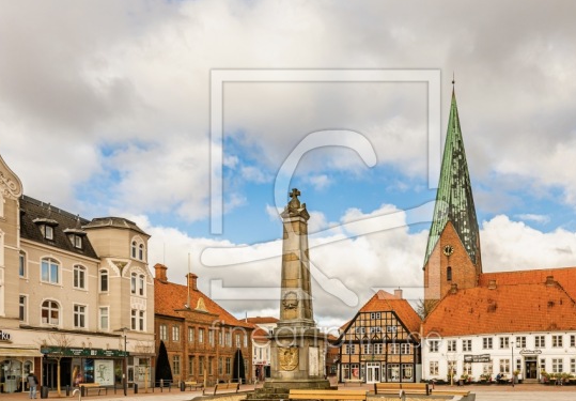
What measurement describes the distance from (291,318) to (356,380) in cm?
5038

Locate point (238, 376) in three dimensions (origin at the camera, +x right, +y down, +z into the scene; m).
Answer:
(-3.96, 14.29, 59.57)

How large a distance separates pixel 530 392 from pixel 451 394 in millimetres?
16157

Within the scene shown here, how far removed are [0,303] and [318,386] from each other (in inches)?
927

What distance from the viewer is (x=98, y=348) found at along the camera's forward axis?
48.6 m

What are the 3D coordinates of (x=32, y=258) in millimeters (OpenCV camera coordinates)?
(-15266, 3469, 44782)

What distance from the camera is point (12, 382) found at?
4105 cm

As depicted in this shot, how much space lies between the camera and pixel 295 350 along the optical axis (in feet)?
77.8

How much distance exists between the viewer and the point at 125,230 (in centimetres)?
5262

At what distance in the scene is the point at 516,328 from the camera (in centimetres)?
6384

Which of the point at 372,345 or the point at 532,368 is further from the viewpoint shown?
the point at 372,345

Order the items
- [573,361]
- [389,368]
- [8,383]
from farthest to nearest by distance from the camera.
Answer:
[389,368] > [573,361] > [8,383]

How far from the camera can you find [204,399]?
2701 cm

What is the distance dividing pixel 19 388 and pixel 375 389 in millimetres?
22609

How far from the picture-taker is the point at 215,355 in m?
64.2

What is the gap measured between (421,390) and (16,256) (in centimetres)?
2477

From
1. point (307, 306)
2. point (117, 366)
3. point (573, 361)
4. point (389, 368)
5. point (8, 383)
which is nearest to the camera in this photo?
point (307, 306)

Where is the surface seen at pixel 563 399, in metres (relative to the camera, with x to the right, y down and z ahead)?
(12.92, 9.32, 33.70)

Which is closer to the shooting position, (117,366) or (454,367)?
(117,366)

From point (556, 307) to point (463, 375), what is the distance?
34.3ft

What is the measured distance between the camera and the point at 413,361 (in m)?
72.8

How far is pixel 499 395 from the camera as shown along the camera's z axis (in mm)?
38949

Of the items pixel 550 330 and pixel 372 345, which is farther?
pixel 372 345
